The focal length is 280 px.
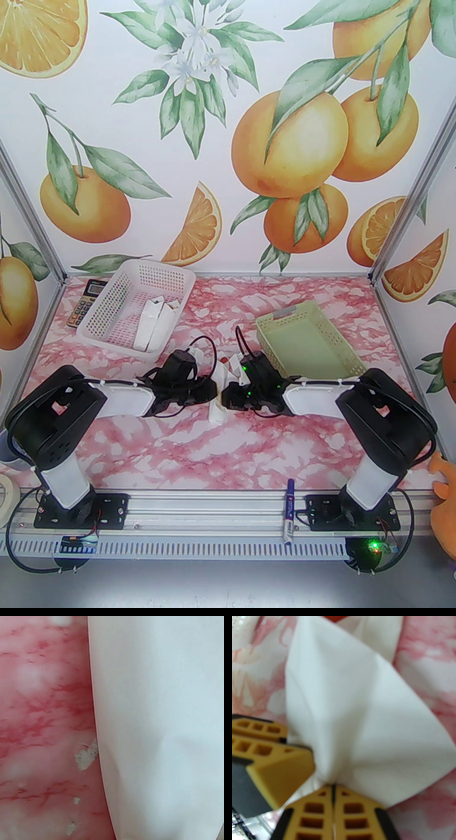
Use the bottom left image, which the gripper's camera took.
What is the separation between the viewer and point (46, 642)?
7.9 cm

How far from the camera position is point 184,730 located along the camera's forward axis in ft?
0.264

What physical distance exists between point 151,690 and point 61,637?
32 mm

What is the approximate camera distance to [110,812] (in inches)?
3.55

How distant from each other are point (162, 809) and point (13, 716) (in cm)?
5.0

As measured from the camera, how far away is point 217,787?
0.090 metres

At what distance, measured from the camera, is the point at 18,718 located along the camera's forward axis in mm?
76

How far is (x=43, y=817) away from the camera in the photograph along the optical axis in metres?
0.079

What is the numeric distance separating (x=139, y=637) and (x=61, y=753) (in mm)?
40

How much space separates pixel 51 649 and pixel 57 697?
0.014 metres

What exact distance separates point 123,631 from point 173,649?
0.59 inches

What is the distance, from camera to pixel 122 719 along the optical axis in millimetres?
78

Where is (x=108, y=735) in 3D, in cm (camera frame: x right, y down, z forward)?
(-0.1, 0.2, 8.2)

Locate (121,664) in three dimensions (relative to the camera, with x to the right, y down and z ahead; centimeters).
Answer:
(0.2, -1.7, 7.6)

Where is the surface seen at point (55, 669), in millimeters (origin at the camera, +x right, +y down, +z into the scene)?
(-17, -17, 81)

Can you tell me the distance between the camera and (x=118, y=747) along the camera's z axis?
0.080 m

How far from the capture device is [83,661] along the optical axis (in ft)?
0.282
